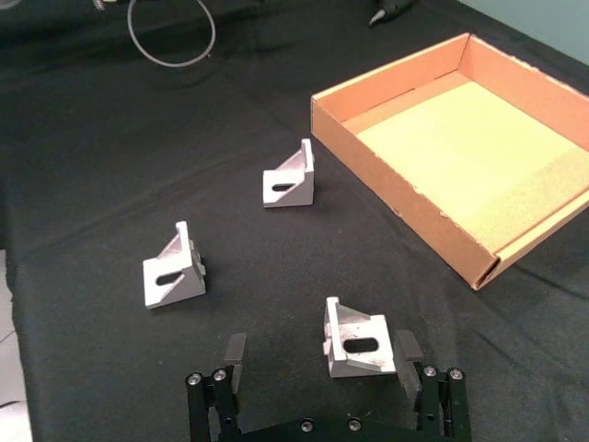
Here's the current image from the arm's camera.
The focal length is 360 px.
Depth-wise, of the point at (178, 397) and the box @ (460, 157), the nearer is the point at (178, 397).
